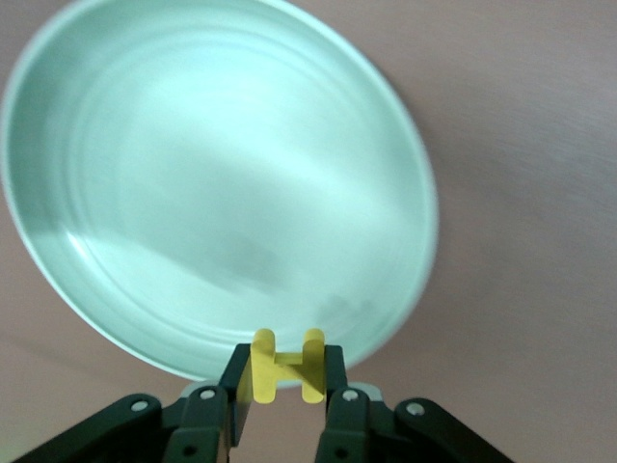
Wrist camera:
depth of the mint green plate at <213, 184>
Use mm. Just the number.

185

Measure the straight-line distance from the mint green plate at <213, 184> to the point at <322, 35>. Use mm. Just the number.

87

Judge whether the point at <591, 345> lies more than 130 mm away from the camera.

Yes.

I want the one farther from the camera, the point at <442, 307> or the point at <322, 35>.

point at <442, 307>

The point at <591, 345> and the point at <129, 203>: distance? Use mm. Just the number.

266

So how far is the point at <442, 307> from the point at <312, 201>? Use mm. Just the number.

95

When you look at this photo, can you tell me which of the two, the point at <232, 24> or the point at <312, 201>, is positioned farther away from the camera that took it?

point at <312, 201>

